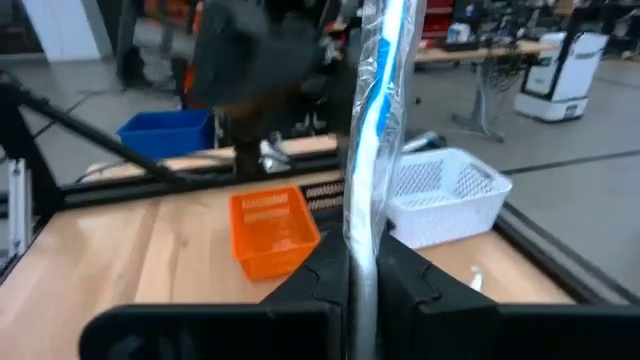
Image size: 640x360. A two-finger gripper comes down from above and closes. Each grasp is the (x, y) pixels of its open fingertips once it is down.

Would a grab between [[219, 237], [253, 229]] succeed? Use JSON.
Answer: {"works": true}

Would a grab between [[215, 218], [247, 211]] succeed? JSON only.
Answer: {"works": false, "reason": "off_balance"}

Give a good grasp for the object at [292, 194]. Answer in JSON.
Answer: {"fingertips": [[225, 241], [248, 237]]}

